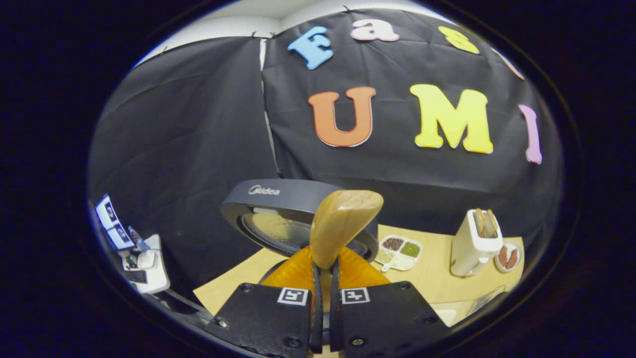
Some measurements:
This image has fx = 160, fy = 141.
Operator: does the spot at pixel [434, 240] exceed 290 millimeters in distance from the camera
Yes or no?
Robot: Yes.
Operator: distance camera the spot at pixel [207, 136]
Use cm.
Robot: 69.4 centimeters.
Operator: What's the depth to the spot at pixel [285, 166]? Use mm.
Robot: 901 millimeters.
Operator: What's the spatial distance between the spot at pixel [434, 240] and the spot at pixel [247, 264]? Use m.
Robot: 0.753 meters.
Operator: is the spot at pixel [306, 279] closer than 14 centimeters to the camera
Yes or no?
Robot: Yes.
